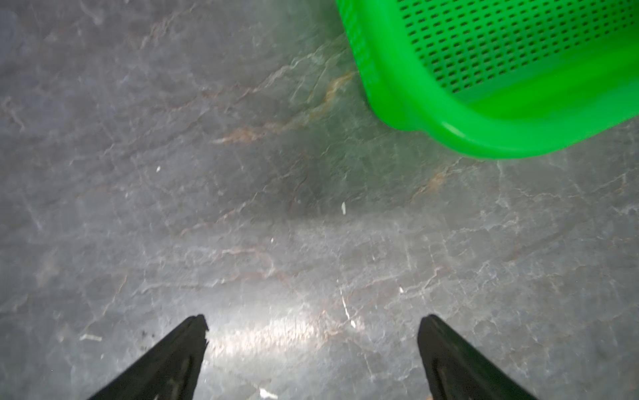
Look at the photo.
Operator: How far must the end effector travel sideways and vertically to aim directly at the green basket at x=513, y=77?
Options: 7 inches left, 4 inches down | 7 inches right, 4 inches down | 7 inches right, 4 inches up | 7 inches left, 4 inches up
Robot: 7 inches right, 4 inches up
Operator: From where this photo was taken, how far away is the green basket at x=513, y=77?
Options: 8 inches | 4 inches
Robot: 8 inches
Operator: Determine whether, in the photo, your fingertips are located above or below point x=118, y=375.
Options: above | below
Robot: above
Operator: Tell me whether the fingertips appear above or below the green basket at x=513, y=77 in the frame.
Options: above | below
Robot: below
